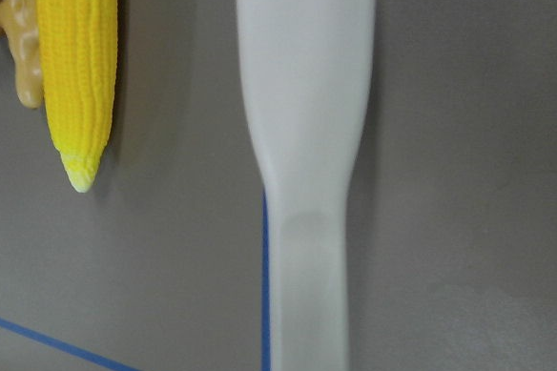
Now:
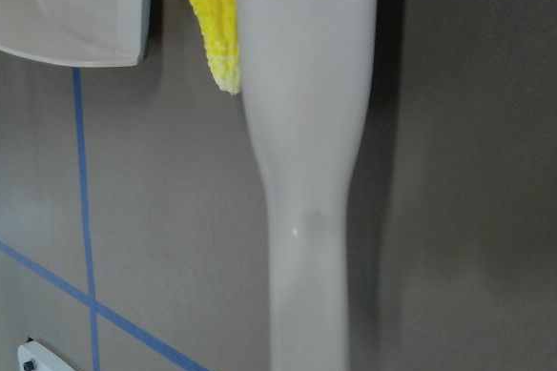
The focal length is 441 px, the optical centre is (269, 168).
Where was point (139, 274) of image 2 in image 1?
out of view
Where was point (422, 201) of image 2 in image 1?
[124, 233]
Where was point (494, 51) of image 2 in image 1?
[137, 170]
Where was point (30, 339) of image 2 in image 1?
out of view
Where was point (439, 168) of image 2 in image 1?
[128, 218]
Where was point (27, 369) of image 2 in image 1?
out of view
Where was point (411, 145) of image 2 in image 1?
[116, 208]
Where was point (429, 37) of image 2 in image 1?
[115, 161]
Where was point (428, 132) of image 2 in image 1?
[121, 202]
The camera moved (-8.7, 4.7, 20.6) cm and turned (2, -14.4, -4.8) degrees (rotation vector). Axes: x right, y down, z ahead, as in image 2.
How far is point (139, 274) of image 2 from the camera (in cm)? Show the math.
Match in image 1: out of view, so can't triangulate
Depth ≈ 30.4 cm
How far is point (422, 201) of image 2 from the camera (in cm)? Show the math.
Match in image 1: (124, 233)
Lens distortion: small
With the camera's turn undone = (124, 233) rotated by (-2, 14.4, 4.8) degrees = (234, 238)
Parallax in x = 234 − 422 = -188 px
Pixels from centre = 234 − 269 = -35 px
Depth = (focal length × move right − pixels from centre × move ahead) / parallax = (441 × (-8.7) − (-35) × 20.6) / (-188) = (-3836.7 − (-721)) / (-188) = -3115.7 / (-188) = 16.6 cm
